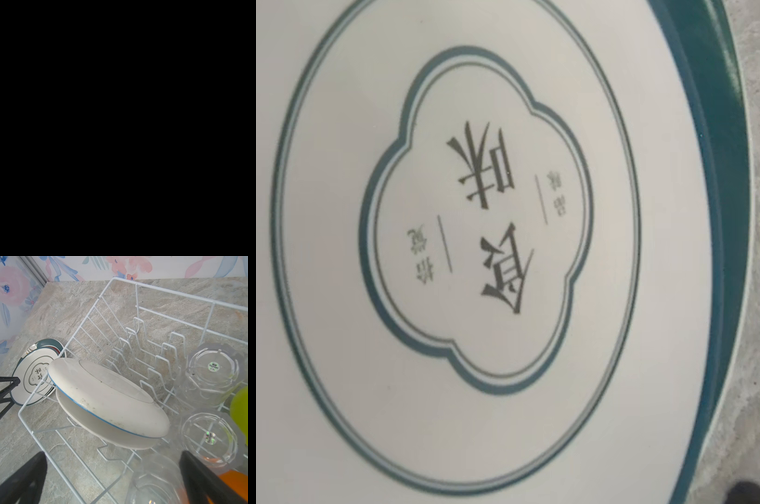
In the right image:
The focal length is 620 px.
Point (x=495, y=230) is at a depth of 0.152 m.
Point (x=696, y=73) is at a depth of 0.201 m.
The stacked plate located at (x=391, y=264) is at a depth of 0.130 m.
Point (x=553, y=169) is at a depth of 0.168 m.
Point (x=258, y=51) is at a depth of 0.101 m.
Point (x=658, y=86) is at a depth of 0.194 m.
